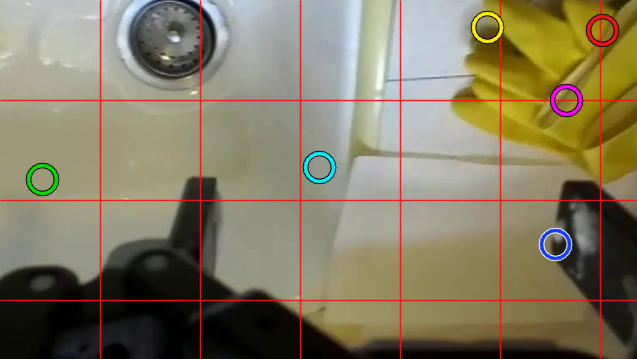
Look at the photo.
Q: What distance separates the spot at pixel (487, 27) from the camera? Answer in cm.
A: Approximately 50.3 centimetres
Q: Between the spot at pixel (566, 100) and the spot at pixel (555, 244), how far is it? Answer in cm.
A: Approximately 36.7 centimetres
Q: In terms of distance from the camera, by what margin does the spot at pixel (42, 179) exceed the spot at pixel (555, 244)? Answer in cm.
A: Approximately 49.7 centimetres
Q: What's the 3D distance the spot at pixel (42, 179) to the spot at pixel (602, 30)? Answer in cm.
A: Approximately 55.4 centimetres
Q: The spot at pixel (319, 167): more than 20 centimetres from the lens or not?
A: Yes
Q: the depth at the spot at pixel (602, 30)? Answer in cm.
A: Approximately 48.1 centimetres
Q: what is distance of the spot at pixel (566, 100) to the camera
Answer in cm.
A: Approximately 50.5 centimetres
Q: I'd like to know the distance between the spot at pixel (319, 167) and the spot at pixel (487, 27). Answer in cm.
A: Approximately 20.3 centimetres
